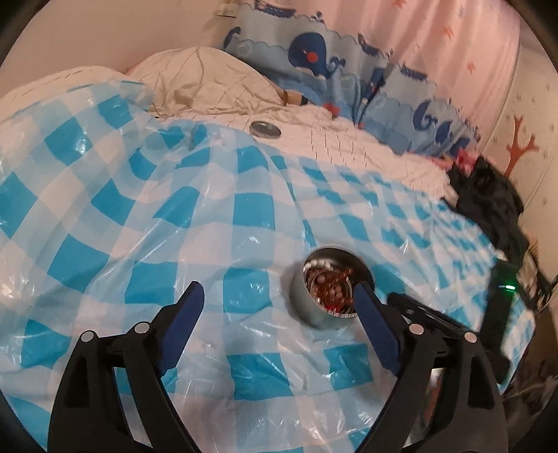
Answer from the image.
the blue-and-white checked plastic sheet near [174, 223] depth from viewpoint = 9.4 inches
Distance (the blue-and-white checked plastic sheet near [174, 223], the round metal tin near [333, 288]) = 8.2 inches
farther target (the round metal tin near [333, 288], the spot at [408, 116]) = the spot at [408, 116]
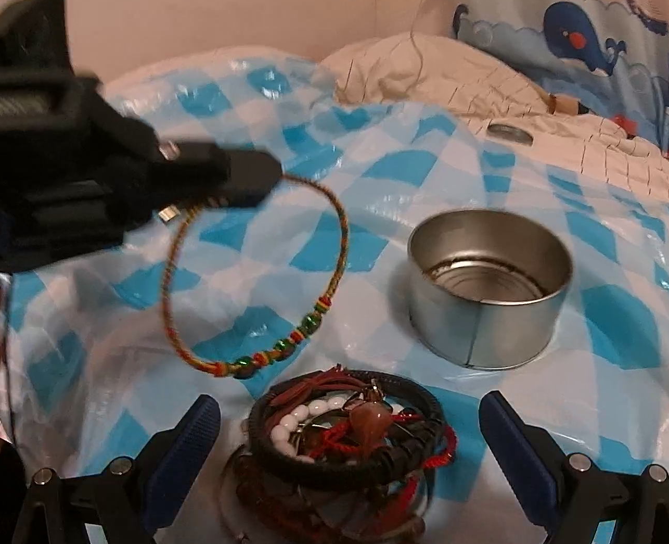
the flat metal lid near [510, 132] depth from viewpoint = 21.8 inches
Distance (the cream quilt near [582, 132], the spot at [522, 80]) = 11.5 inches
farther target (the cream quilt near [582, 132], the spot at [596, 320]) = the cream quilt near [582, 132]
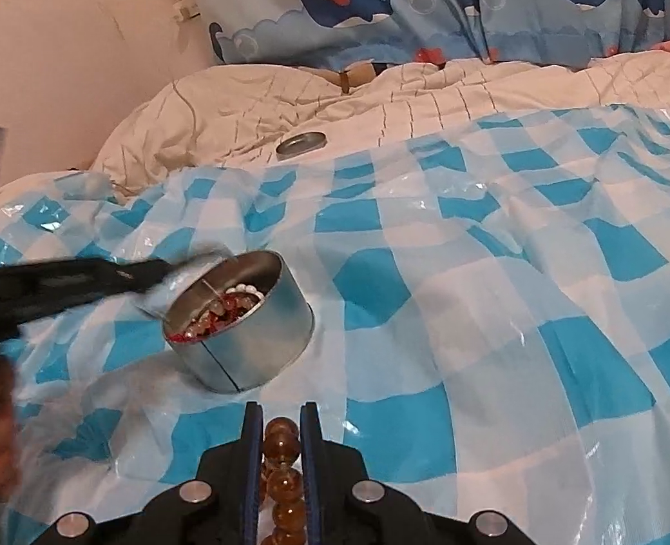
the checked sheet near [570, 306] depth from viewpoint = 7.0 inches
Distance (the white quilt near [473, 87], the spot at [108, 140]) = 33.6 inches
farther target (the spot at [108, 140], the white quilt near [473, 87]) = the spot at [108, 140]
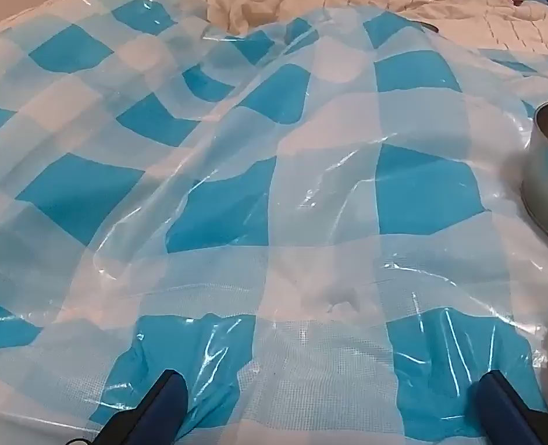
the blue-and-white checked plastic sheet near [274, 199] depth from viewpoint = 6.9 inches
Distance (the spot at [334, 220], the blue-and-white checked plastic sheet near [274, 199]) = 1.2 inches
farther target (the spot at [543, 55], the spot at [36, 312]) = the spot at [543, 55]
